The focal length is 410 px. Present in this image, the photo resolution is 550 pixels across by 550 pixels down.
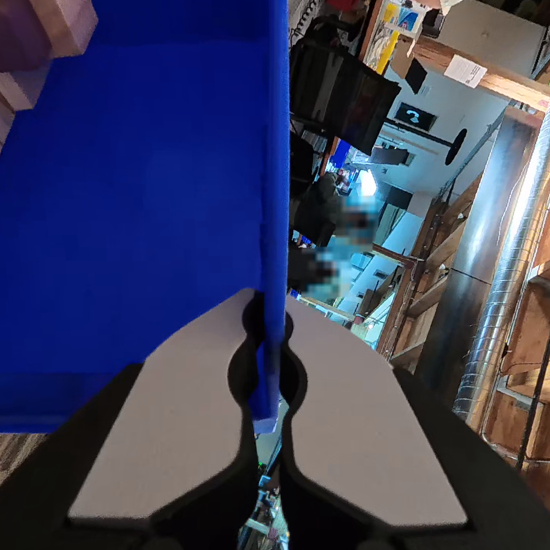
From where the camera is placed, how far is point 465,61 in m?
5.377

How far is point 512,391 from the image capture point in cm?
374.4

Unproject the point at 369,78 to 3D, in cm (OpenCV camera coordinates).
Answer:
(53.5, -107.3, 251.2)

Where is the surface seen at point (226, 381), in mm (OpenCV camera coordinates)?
(-11, 24, 87)

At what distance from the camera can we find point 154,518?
58mm

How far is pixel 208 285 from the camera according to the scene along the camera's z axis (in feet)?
0.700

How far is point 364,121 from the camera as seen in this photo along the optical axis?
2659mm

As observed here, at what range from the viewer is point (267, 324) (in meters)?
0.114

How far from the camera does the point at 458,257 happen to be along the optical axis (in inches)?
186.16

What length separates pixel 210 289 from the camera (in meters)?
0.212

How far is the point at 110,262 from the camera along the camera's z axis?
22.2 centimetres

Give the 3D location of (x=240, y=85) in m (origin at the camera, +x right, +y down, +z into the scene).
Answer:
(-0.023, -0.120, 0.289)
